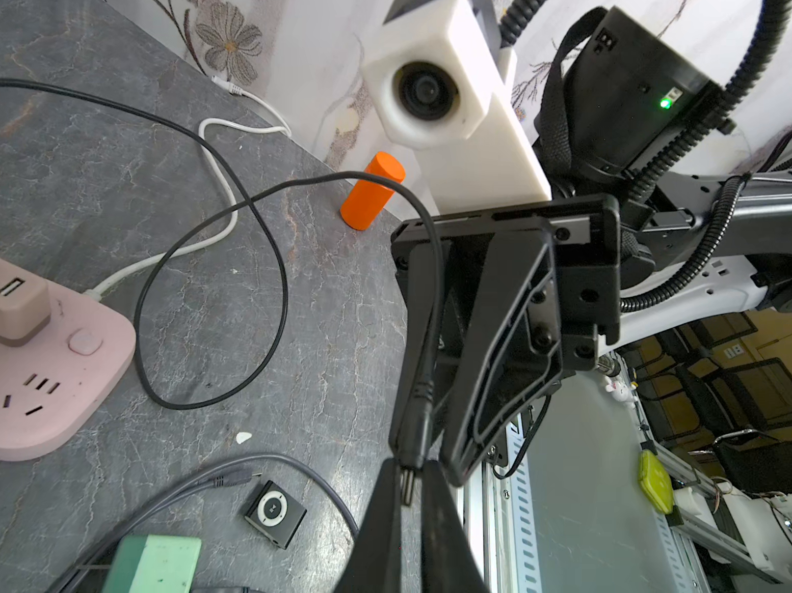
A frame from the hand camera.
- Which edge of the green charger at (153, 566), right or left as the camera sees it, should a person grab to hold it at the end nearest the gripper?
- Right.
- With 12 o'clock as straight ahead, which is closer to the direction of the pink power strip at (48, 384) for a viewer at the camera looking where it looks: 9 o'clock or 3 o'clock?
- 9 o'clock.
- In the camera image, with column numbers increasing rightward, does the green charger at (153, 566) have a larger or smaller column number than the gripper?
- Smaller.
